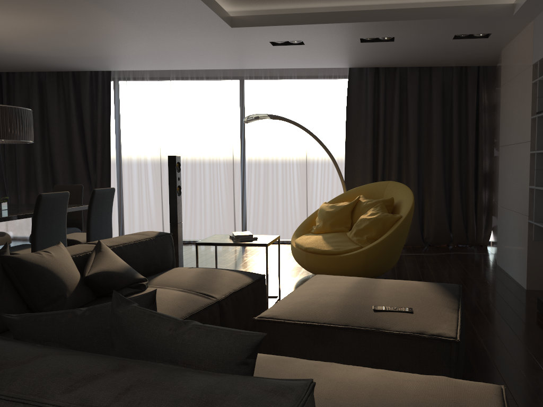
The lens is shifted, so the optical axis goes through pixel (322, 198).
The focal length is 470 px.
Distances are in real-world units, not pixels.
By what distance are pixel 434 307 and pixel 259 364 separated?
1.13 m

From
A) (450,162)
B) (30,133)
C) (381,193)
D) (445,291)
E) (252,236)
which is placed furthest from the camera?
(450,162)

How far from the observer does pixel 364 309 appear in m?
2.47

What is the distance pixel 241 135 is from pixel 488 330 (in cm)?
475

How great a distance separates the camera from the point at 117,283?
8.66 ft

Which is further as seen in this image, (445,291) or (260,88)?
(260,88)

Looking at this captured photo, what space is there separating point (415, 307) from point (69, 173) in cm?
621

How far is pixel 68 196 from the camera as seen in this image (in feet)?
13.3

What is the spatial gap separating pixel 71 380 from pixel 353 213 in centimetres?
407

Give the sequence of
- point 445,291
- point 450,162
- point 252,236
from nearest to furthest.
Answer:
point 445,291 → point 252,236 → point 450,162

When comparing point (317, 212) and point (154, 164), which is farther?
point (154, 164)

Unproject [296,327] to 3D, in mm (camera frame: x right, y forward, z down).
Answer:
(-135, 2389, 658)

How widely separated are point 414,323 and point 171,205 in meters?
2.49

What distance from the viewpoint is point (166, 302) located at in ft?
8.43

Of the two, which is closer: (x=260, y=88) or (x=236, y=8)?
(x=236, y=8)

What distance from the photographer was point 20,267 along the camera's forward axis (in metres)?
2.24

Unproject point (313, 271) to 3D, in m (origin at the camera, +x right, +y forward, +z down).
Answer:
(-0.09, 4.67, 0.73)

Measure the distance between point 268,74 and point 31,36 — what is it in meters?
3.02

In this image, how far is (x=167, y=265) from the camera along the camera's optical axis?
3566 mm

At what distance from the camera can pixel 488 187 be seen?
21.5 feet

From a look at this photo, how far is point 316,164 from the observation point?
6.89m

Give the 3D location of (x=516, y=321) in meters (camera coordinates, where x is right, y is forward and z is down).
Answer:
(1.47, 3.53, 0.93)

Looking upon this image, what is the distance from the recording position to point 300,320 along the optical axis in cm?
240
